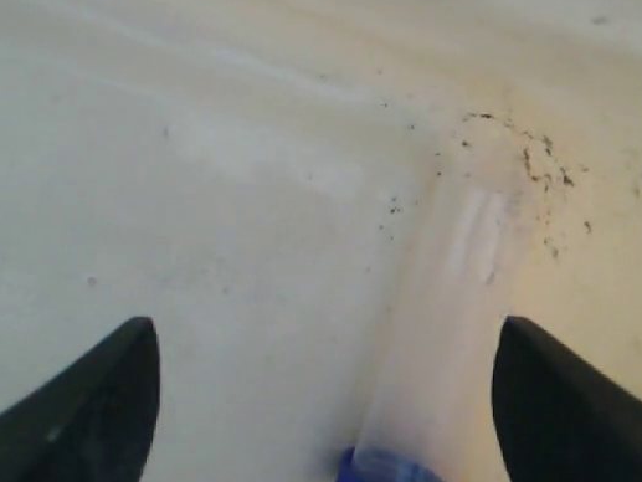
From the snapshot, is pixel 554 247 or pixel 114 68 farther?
pixel 554 247

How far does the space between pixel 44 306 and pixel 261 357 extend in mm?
57

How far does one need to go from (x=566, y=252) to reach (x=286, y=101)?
9.0 cm

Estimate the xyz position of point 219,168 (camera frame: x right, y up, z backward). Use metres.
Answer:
(-0.026, 0.019, -0.156)

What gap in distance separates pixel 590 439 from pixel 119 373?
7.0 cm

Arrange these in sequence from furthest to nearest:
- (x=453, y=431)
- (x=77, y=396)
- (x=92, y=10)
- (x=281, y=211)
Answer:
(x=453, y=431) → (x=281, y=211) → (x=92, y=10) → (x=77, y=396)

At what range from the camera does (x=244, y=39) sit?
5.87 inches

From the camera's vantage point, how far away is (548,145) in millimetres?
178

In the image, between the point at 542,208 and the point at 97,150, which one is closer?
the point at 97,150

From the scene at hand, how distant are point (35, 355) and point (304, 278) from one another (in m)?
0.070

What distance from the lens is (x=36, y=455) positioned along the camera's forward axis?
0.075 meters

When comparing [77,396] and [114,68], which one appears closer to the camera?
[77,396]

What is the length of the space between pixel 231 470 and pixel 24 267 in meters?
0.080

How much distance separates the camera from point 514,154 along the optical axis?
0.179 m

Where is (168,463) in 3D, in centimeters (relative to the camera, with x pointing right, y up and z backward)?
(-4.1, -6.0, -17.3)

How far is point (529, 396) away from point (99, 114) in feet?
0.365

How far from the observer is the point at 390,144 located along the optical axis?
16.8 centimetres

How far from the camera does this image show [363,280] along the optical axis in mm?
176

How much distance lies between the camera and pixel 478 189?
17.9 cm

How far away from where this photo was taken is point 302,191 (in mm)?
164

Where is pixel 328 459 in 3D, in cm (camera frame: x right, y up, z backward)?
(0.2, -6.5, -18.8)

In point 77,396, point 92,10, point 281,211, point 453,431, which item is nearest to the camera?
point 77,396

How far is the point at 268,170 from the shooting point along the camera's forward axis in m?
0.160
